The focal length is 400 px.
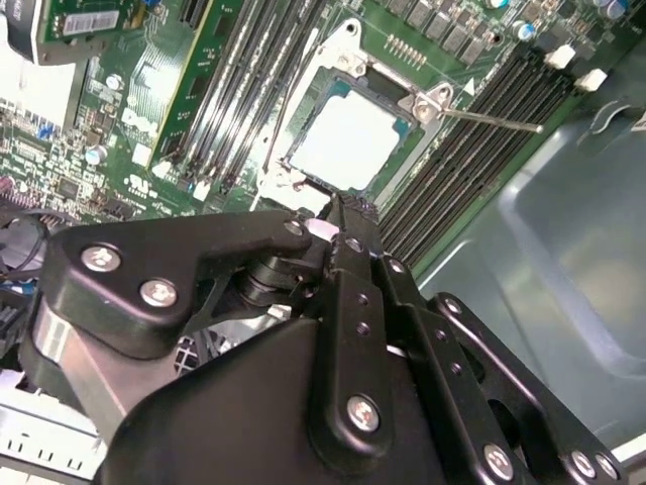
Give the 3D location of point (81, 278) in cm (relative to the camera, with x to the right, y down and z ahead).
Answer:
(-3.8, 0.6, 6.2)

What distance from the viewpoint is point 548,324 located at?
165 mm

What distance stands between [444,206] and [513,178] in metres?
0.04

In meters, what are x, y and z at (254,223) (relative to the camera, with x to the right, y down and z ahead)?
(-0.017, -0.004, 0.105)

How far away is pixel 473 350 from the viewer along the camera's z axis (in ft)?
0.35

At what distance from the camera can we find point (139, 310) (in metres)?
0.06

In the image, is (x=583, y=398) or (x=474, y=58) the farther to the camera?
(x=474, y=58)

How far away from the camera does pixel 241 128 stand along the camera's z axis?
0.709ft

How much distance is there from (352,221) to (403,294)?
0.04 metres

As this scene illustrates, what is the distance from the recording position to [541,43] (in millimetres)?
173

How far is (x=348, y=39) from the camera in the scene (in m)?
0.19

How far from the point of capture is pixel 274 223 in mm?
110

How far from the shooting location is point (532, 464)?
87 mm

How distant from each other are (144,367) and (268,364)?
21 mm

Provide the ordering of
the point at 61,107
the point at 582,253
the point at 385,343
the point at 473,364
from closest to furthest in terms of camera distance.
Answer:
the point at 385,343 → the point at 473,364 → the point at 582,253 → the point at 61,107

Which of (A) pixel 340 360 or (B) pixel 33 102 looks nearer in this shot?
(A) pixel 340 360

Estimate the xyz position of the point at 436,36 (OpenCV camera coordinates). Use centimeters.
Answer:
(5.3, -9.4, 18.4)

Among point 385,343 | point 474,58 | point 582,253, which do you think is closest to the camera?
point 385,343

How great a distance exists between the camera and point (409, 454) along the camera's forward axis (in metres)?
0.07

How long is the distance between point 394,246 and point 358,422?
0.652ft

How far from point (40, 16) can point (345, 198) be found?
11.9 cm

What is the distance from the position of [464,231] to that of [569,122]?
0.08 m

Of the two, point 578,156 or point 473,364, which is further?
point 578,156
